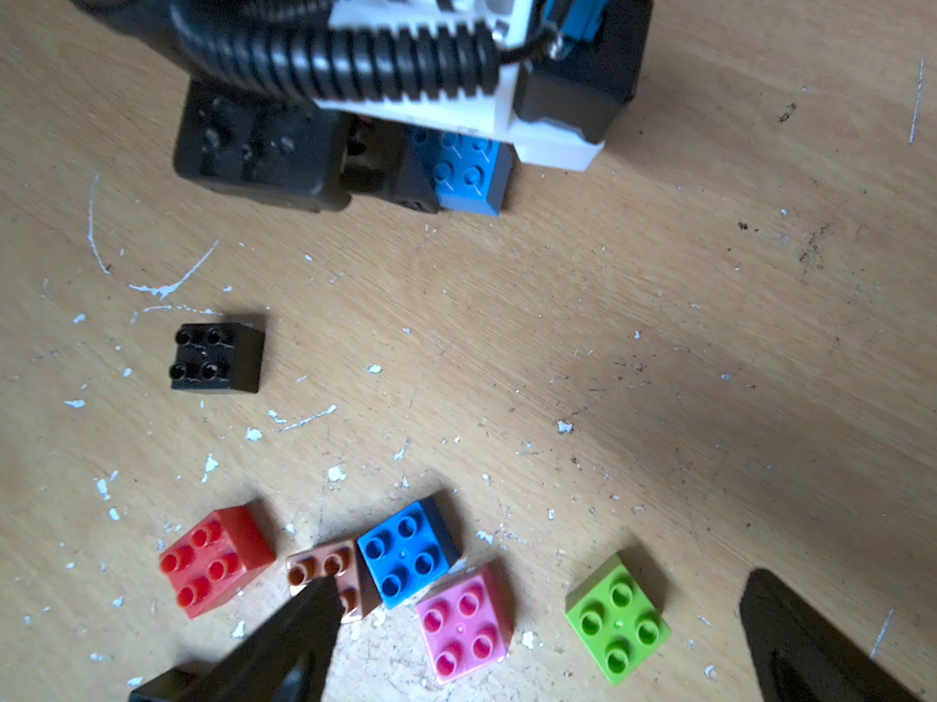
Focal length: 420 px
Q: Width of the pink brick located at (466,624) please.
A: Best guess: 3.4 centimeters.
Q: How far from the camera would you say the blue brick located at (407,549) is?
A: That's 18.4 centimeters.
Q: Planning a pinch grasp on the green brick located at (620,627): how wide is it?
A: 3.0 centimeters
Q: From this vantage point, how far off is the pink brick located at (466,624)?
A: Maybe 17.7 centimeters.
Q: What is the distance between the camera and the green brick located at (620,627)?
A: The depth is 17.2 centimeters.
